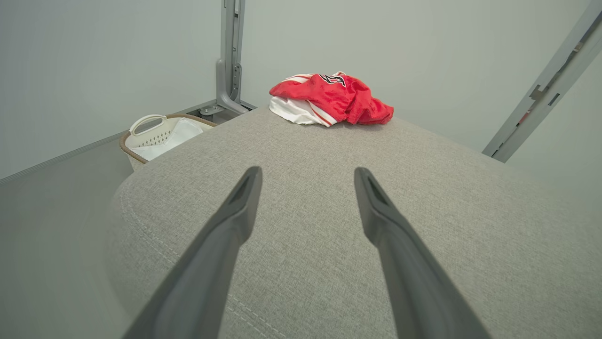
Input: What's the as-the-crow-flies distance from the basket located at (151, 137) to the garment located at (322, 99), in cm? Format: JSON
Output: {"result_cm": 56.3}
Input: I'm trying to tell which is farther from the camera, the basket located at (151, 137) or the garment located at (322, 99). Format: JSON
Output: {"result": "basket"}
Input: How long is the garment located at (322, 99), as best you can tell, in cm? Format: JSON
Output: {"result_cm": 17.9}
